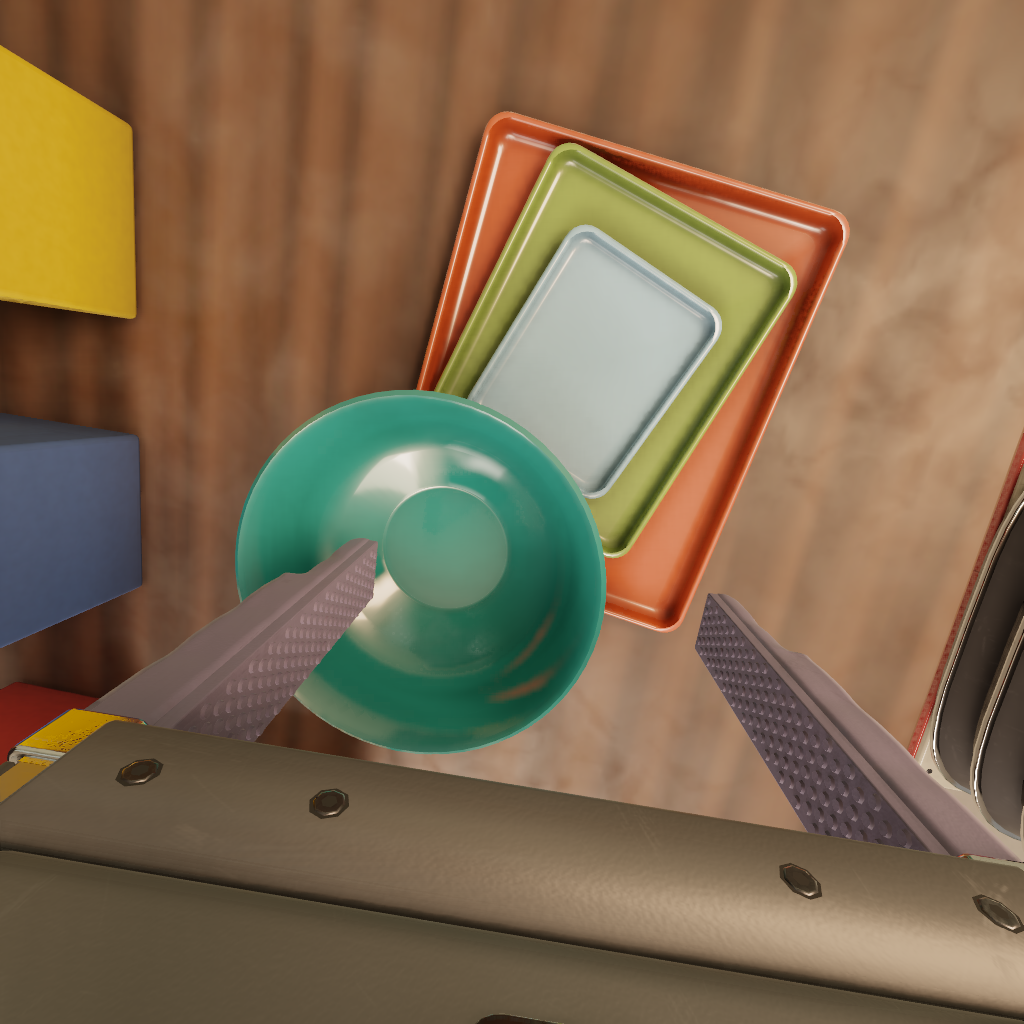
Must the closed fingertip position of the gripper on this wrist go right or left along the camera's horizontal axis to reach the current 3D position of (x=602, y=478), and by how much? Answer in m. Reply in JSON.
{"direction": "right", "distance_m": 0.034}

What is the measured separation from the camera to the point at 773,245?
23.1 cm

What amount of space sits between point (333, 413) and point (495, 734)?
143 millimetres

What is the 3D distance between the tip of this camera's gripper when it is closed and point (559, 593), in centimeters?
3.6

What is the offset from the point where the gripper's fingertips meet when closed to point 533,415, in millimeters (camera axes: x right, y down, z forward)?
(0, -79, 45)

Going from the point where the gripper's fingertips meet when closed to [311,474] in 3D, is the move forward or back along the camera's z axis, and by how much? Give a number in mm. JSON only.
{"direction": "forward", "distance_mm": 21}

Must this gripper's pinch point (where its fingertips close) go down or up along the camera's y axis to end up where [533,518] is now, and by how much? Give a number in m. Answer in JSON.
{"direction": "up", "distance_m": 0.030}

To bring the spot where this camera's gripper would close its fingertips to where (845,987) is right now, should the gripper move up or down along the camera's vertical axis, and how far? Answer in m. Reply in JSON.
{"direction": "down", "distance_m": 0.017}

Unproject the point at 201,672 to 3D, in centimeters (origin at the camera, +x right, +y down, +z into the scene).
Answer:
(-6.2, 3.2, 10.4)

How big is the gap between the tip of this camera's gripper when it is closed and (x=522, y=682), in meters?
0.050

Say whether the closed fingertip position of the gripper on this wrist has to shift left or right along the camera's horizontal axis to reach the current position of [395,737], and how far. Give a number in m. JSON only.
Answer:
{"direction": "left", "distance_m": 0.060}

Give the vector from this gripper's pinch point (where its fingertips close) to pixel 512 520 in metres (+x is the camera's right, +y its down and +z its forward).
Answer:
(-0.010, -0.028, 0.043)

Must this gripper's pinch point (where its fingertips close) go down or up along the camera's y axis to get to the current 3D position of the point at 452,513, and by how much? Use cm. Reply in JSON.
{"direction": "up", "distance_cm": 3.2}

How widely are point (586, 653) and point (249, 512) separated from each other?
144 millimetres

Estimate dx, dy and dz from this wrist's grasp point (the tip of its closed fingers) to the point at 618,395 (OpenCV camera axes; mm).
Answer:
(40, -87, 39)

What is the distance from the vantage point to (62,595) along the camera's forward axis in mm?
256

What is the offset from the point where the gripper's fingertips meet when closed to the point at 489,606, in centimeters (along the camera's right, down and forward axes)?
(-2.1, 1.4, 5.4)

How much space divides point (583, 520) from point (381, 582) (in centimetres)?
11.9

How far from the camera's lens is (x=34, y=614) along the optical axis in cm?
24.3

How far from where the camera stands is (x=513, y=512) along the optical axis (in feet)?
0.809
